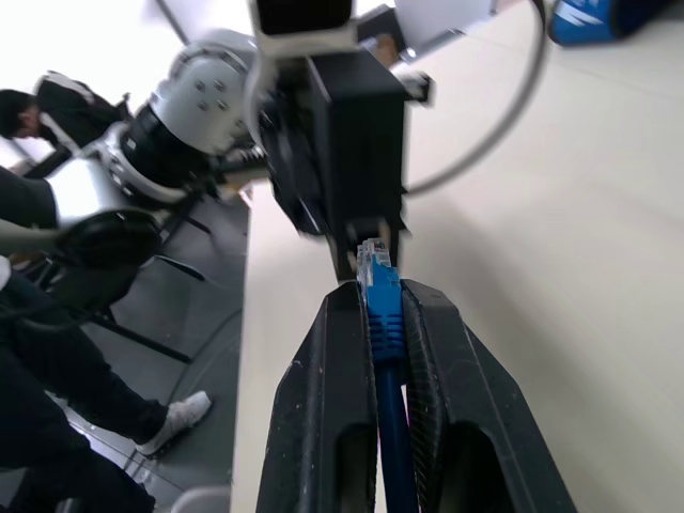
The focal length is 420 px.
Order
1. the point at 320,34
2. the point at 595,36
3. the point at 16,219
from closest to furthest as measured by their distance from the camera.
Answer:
the point at 320,34, the point at 16,219, the point at 595,36

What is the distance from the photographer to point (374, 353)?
0.079 metres

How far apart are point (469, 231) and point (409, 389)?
0.828 ft

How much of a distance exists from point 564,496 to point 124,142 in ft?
0.978

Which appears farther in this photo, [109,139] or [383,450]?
[109,139]

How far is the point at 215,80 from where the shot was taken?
0.795 feet

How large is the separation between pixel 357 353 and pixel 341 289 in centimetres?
2.2

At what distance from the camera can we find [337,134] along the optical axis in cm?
12.1

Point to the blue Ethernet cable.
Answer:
[383,308]

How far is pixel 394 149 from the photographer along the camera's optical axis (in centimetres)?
12.8

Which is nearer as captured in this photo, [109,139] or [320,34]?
[320,34]

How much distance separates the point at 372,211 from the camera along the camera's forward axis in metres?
0.140

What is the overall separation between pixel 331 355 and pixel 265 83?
15.2cm

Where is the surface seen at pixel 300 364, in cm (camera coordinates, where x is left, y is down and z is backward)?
(0.6, 1.8, -6.9)

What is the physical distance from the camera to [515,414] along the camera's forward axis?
0.060 m

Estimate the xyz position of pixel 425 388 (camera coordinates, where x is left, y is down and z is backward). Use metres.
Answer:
(-0.013, 0.020, -0.065)

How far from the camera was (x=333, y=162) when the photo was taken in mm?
128

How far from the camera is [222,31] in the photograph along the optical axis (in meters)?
0.245
